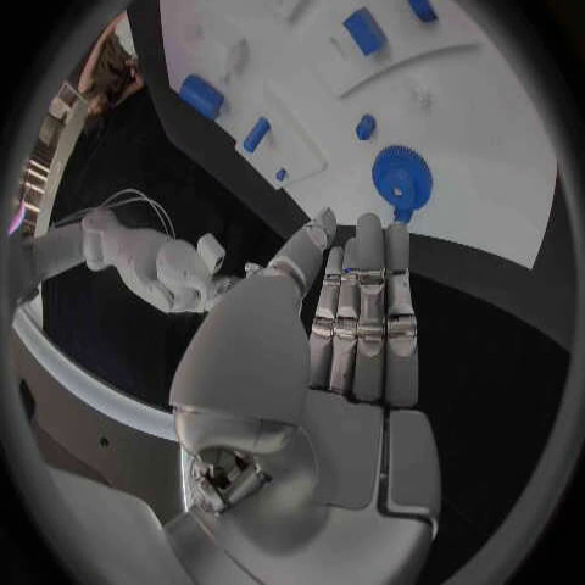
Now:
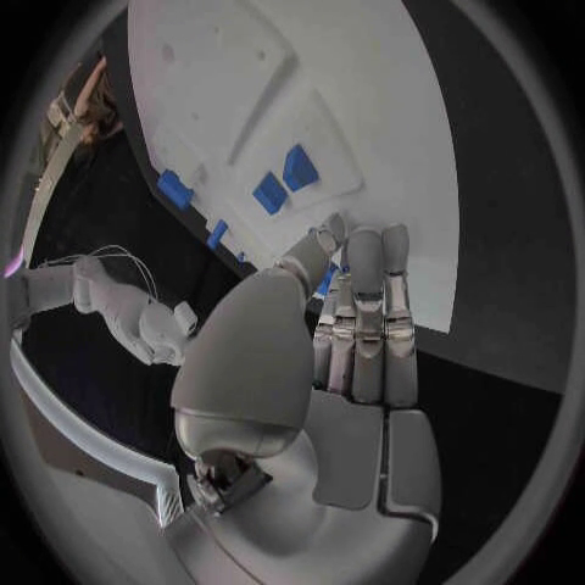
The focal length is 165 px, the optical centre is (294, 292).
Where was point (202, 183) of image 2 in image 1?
[239, 73]
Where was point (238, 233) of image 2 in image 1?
[282, 135]
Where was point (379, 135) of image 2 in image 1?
out of view
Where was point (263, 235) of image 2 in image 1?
[319, 130]
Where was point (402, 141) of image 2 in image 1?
out of view
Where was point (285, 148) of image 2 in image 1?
out of view
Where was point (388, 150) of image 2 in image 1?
out of view
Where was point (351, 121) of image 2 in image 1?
out of view
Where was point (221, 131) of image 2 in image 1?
out of view
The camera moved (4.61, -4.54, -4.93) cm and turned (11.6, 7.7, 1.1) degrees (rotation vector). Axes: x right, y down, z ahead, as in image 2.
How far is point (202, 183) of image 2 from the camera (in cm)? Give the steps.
Same point in image 1: (239, 73)
Lens distortion: too large to triangulate
Depth by eye ≈ 19.4 cm
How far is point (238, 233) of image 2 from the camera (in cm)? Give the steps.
Same point in image 1: (282, 135)
Lens distortion: too large to triangulate
Depth by eye ≈ 24.6 cm
